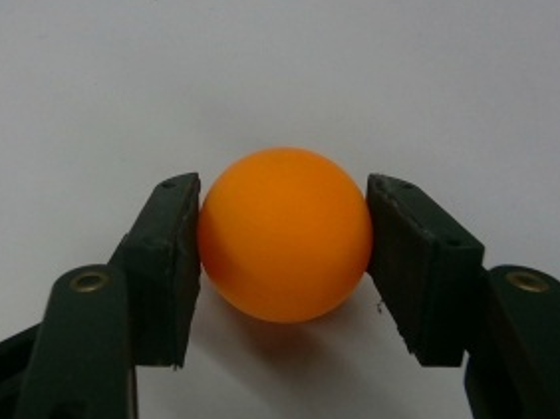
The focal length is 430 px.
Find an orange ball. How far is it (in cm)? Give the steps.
Position in the image: (284, 219)
Edge pixels: (284, 147), (284, 320)
Apparent size = 320 − 147 = 173 px
Actual size ≈ 3.3 cm
Distance = focal length × actual size ÷ apparent size = 430 × 3.3 ÷ 173 = 8.2 cm
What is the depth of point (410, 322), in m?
0.076
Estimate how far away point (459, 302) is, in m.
0.070
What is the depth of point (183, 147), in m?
0.138
